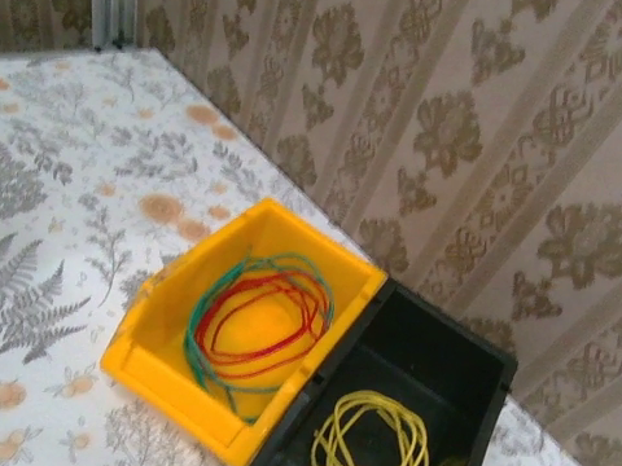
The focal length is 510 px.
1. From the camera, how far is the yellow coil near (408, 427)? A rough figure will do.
39 centimeters
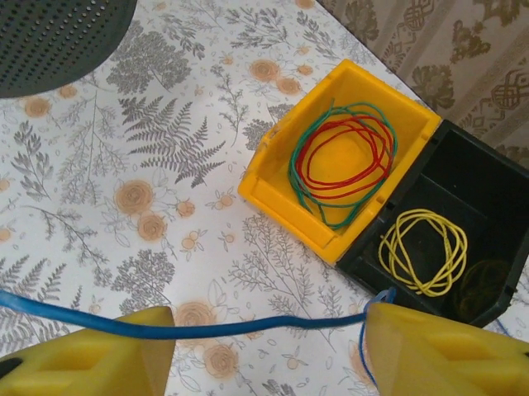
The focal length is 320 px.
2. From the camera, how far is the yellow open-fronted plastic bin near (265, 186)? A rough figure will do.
31 centimeters
